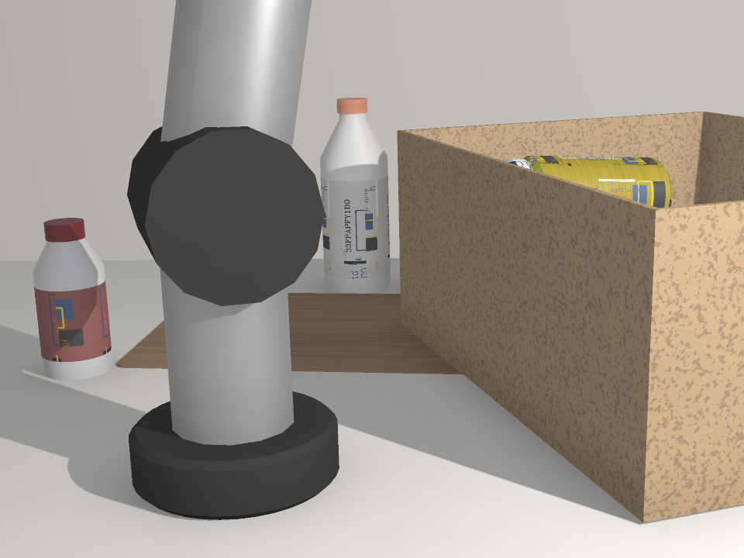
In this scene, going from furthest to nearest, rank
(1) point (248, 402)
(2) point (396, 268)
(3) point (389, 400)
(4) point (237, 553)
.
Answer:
1. (2) point (396, 268)
2. (3) point (389, 400)
3. (1) point (248, 402)
4. (4) point (237, 553)

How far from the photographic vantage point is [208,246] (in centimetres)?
55.4

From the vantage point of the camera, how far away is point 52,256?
0.804 meters

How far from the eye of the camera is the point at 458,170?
2.532 feet

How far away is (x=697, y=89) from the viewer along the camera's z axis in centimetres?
315.5

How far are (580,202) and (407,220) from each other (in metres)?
0.307

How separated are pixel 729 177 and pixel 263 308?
532 millimetres

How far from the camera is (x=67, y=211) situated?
161.74 inches

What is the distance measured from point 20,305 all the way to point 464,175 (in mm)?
503

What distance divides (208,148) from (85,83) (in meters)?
3.594

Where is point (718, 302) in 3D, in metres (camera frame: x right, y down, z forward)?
(0.179, 0.012, 0.549)

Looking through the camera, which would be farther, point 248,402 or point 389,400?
point 389,400

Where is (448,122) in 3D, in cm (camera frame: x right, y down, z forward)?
(24.9, -50.9, 346.1)

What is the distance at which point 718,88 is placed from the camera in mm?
3133

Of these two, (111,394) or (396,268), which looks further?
(396,268)

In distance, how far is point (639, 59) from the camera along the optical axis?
125.75 inches

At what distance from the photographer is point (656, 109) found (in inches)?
126.45

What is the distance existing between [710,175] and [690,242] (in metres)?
0.471

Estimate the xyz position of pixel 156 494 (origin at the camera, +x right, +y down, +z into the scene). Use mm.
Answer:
(-120, 121, 594)

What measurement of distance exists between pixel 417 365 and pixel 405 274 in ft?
0.365

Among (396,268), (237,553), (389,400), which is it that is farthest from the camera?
(396,268)

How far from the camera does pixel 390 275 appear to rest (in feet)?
3.519
